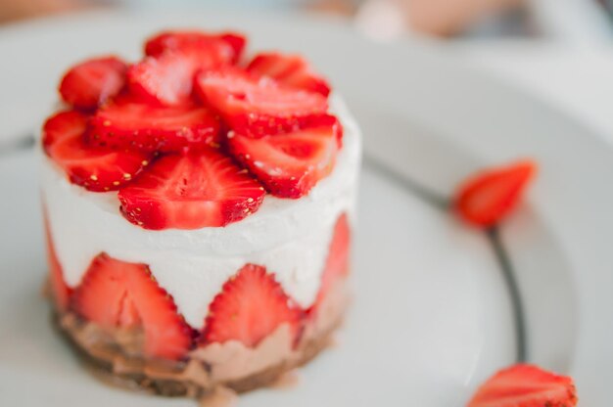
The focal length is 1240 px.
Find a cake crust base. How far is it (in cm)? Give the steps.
Position in the image: (202, 361)
Endpoints: (84, 361), (331, 343)
Size in the image = sqrt((331 - 84)^2 + (361 - 343)^2) = 248 px
True size: about 6.6 cm
Distance = focal length * true size / size in the image = 1240 * 6.6 / 248 = 33.0 cm
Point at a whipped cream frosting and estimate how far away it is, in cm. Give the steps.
Position in the image: (209, 248)
Endpoints: (56, 245), (350, 218)
Size in the image = sqrt((350 - 56)^2 + (245 - 218)^2) = 295 px
True size: about 7.4 cm
Distance = focal length * true size / size in the image = 1240 * 7.4 / 295 = 31.1 cm
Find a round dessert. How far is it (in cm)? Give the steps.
Position in the image: (200, 213)
Endpoints: (197, 395), (203, 34)
Size in the image = sqrt((203 - 197)^2 + (395 - 34)^2) = 361 px
True size: about 9.3 cm
Distance = focal length * true size / size in the image = 1240 * 9.3 / 361 = 31.9 cm
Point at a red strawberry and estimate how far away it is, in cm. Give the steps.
Position in the image: (191, 193)
Endpoints: (119, 200), (262, 188)
Size in the image = sqrt((262 - 119)^2 + (200 - 188)^2) = 144 px
True size: about 3.5 cm
Distance = focal length * true size / size in the image = 1240 * 3.5 / 144 = 30.1 cm
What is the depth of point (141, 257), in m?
0.309
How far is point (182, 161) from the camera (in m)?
0.309
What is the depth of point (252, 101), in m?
0.321
